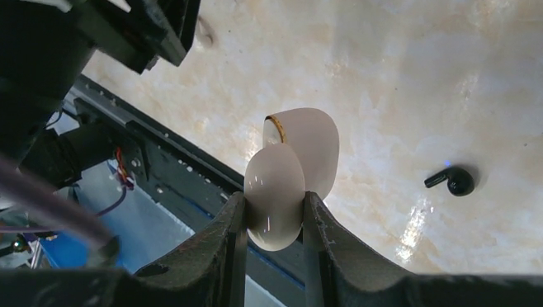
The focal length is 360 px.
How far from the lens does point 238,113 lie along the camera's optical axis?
337 millimetres

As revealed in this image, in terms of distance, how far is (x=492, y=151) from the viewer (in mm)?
196

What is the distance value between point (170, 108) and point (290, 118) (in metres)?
0.303

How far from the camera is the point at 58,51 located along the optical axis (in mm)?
163

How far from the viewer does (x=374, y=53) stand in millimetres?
219

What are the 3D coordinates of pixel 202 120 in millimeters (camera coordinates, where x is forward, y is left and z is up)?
(385, 73, 36)

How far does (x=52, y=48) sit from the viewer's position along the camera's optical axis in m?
0.161

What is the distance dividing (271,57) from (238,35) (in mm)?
38

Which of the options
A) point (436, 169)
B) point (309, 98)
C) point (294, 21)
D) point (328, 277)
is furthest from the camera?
point (309, 98)

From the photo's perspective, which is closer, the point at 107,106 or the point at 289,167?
the point at 289,167

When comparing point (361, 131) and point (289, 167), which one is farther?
point (361, 131)

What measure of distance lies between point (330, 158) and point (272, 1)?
153 millimetres

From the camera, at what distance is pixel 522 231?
0.667ft

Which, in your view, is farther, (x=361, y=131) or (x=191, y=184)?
(x=191, y=184)

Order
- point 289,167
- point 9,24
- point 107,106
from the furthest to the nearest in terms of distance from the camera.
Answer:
1. point 107,106
2. point 9,24
3. point 289,167

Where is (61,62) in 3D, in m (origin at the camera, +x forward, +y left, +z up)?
(0.167, 0.097, 0.042)

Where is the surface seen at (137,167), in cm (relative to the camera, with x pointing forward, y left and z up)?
(54.4, 20.1, -2.2)

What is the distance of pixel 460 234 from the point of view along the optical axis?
23.3cm

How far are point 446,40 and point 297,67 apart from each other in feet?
0.356

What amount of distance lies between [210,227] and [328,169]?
66 millimetres

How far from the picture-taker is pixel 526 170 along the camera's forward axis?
0.615 ft

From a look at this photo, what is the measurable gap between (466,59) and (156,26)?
16.3cm

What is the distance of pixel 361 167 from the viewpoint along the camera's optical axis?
10.44 inches
